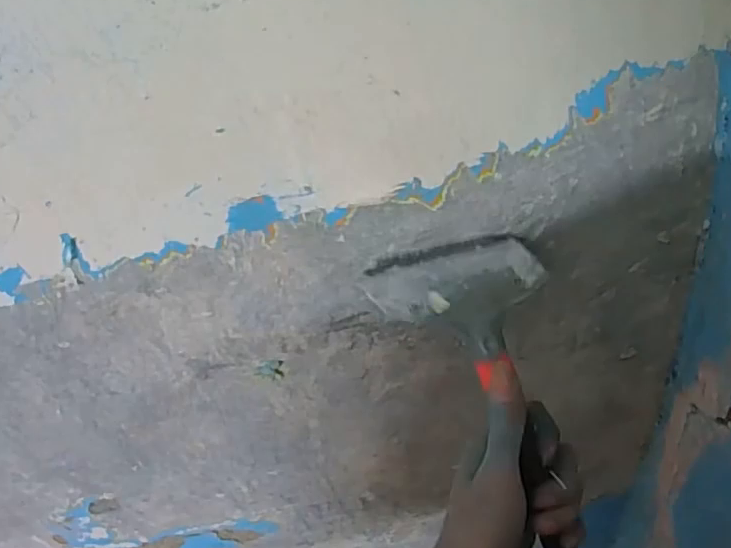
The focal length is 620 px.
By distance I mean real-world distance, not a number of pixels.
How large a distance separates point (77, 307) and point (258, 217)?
0.124 metres

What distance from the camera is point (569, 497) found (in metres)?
0.330

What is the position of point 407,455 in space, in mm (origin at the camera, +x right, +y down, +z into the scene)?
(37, 156, 516)

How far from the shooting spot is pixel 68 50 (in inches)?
9.33

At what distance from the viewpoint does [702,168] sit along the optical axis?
1.115 ft

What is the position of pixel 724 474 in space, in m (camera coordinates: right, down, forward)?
(0.286, 0.146, 0.407)

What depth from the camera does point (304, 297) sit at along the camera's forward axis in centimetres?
36.4

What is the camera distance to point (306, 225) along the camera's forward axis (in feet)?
1.080

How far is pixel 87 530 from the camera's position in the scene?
1.724 feet

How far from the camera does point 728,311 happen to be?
37.0 centimetres

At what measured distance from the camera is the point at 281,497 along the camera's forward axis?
534 millimetres

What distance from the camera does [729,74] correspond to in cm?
28.8

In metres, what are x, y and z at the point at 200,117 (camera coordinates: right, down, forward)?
(-0.076, -0.074, 0.275)
